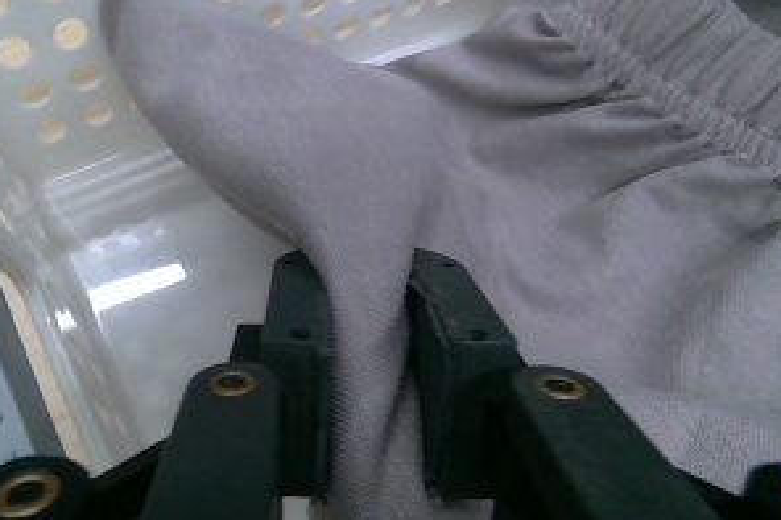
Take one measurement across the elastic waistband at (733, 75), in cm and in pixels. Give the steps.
Real size ≈ 3.2 cm
Edges: (700, 130), (762, 29)
Size in pixels = √((762 - 700)² + (130 - 29)²) = 119 px
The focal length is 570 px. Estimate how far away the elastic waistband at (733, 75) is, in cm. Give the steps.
Depth = focal length × real size / size in pixels = 570 × 3.2 / 119 = 15.3 cm
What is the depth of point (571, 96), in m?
0.17
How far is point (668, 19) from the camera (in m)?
0.17
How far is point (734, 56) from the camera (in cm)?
16.1
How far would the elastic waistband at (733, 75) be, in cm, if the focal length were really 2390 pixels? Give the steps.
Depth = focal length × real size / size in pixels = 2390 × 3.2 / 119 = 64.3 cm
